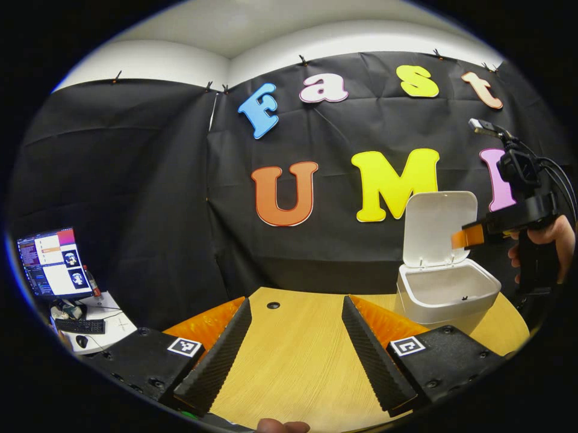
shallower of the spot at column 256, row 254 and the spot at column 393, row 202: the spot at column 393, row 202
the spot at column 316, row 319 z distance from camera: 20.8 inches
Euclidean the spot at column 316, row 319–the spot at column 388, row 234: 17.6 inches
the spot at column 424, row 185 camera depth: 23.5 inches
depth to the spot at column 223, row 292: 35.1 inches
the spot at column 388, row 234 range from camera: 26.6 inches
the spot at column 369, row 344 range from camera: 2.8 inches
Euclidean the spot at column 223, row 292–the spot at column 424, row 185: 42.9 inches
